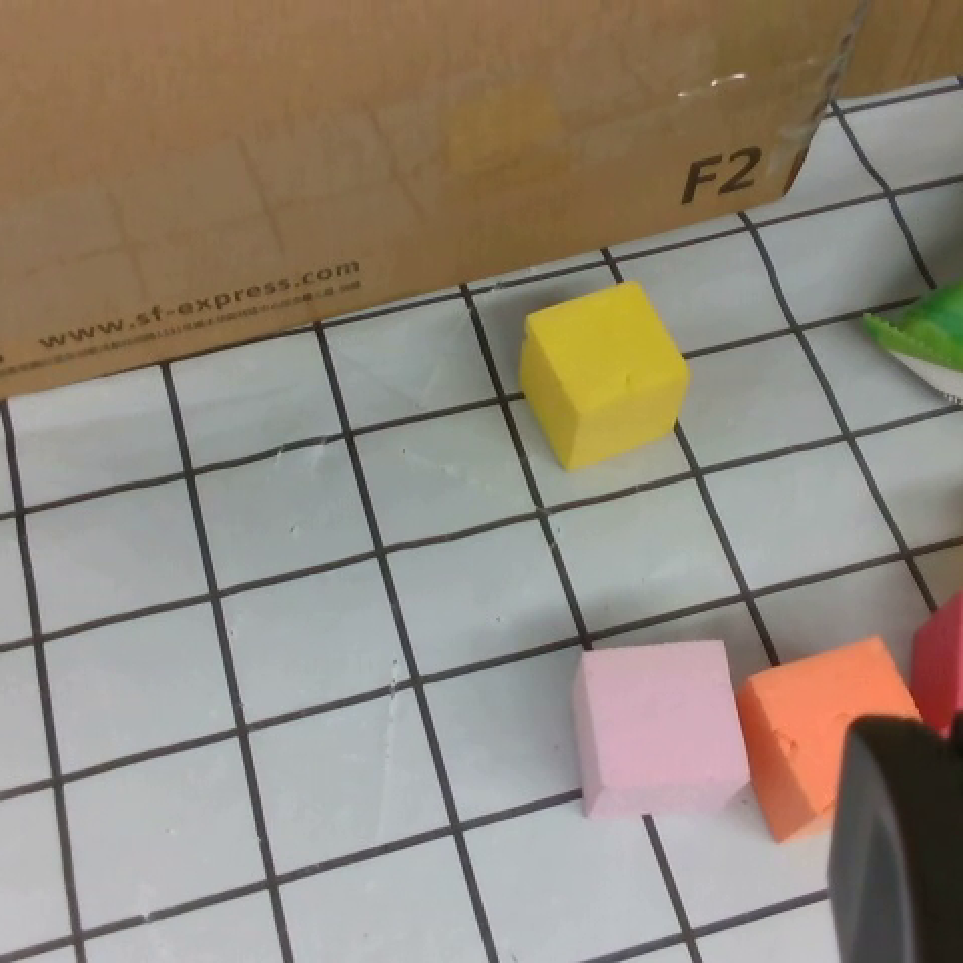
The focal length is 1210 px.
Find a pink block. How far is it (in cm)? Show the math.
Location: (659, 731)
Endpoints: (653, 647), (668, 811)
Apparent span = sqrt((668 - 653)^2 + (811 - 647)^2) = 165 px
Physical span ≈ 4.3 cm
Depth = focal length * physical span / apparent span = 1210 * 4.3 / 165 = 31.5 cm
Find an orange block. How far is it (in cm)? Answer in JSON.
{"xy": [797, 707], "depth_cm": 30.4}
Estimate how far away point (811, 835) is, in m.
0.33
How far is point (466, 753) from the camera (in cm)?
33.4
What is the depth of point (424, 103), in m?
0.31
